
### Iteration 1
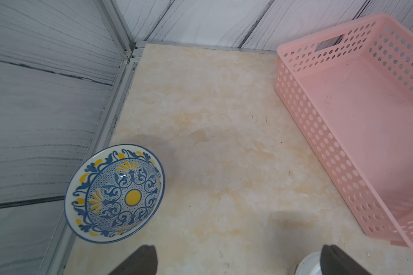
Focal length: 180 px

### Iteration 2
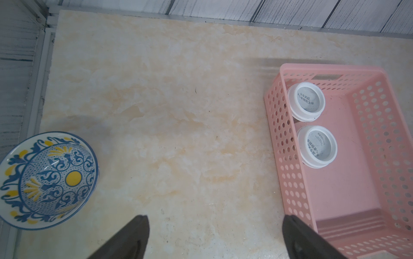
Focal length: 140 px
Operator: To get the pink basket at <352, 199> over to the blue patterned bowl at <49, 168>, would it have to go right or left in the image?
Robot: left
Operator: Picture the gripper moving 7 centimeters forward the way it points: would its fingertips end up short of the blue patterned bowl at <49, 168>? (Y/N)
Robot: Y
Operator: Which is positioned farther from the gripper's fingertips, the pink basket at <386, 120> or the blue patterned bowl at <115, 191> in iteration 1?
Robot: the pink basket
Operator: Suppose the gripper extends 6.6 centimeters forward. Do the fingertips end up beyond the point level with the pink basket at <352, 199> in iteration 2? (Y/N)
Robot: N
